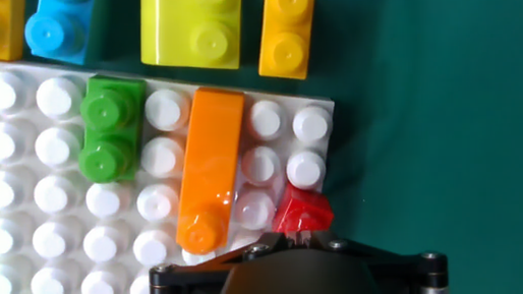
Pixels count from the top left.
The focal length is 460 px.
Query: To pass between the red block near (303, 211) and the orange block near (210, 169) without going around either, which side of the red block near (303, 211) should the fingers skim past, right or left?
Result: Left
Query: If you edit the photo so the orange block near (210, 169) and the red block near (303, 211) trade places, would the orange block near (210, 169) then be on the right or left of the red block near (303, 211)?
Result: Right
